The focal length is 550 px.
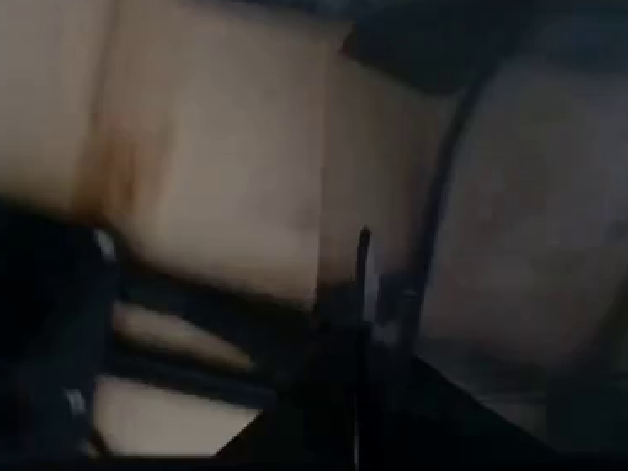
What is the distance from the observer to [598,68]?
27.1 centimetres

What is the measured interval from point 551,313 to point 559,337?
0.041 ft

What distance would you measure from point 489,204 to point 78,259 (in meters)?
0.215

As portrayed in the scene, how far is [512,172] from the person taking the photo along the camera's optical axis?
0.269 m

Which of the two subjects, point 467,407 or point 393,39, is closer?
point 467,407

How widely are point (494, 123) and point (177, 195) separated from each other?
168 mm

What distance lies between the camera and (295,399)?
7.1 centimetres

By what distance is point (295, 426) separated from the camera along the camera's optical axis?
0.064m

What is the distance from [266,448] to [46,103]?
10.64 inches

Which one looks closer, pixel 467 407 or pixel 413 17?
pixel 467 407

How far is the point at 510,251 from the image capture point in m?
0.270

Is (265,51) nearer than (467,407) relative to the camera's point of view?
No

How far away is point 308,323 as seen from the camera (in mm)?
329

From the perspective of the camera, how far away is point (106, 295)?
0.967ft

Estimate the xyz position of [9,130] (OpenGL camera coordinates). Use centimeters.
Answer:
(-15.7, 5.4, -28.0)

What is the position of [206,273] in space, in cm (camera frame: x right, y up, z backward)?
(-6.3, -2.2, -31.8)

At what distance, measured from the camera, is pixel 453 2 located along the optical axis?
0.266 m

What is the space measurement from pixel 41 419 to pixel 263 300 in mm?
141

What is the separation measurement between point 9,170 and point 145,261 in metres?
0.085

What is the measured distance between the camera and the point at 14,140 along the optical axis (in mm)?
282

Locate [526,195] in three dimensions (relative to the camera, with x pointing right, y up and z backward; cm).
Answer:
(10.4, 1.9, -27.0)
